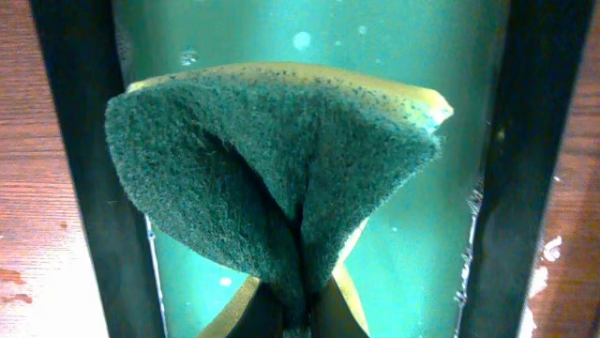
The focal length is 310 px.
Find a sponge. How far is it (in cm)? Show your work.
Position in the image: (265, 149)
Edges: (183, 243), (323, 66)
Apparent size = sqrt((323 - 183)**2 + (243 - 66)**2) = 226 px
Actual size ~ 5.3 cm
Depth = focal length * actual size / apparent size = 310 * 5.3 / 226 = 7.3 cm
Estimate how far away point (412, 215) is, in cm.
15.7
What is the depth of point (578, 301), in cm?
16.8
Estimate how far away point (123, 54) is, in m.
0.14
